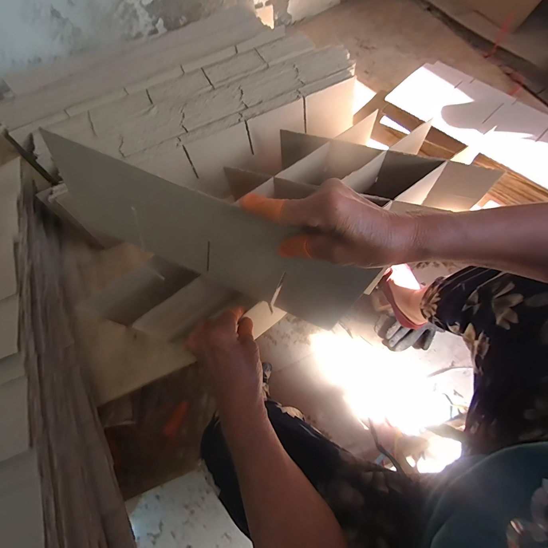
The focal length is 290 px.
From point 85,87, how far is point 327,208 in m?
0.616

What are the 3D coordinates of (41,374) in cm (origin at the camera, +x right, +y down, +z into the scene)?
(-31.3, 13.6, 38.8)

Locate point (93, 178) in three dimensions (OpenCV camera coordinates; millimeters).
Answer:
(-185, -99, 297)

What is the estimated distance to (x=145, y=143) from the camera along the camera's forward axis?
1.626 ft

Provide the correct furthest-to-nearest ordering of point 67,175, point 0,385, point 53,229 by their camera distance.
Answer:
point 53,229 → point 0,385 → point 67,175

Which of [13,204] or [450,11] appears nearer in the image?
[13,204]

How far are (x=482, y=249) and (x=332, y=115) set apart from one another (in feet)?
1.474

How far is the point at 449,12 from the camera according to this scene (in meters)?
0.758

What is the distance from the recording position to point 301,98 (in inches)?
20.40

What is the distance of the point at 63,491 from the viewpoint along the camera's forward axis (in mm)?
348

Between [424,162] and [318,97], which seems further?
[318,97]

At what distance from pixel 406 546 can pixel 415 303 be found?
0.446 meters

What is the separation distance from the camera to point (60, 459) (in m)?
0.358

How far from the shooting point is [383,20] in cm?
77.9

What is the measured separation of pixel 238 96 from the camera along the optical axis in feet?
1.720

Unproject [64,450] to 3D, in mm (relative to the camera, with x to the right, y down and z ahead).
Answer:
(-266, 225, 366)

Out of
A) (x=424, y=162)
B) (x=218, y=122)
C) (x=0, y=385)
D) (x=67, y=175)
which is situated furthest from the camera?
(x=218, y=122)

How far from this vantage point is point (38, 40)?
2.009 feet

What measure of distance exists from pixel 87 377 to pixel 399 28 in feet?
3.500

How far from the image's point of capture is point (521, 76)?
67.0cm

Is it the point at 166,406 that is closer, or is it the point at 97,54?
the point at 166,406

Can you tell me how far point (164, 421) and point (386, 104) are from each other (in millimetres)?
763

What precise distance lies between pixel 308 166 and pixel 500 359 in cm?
40.7
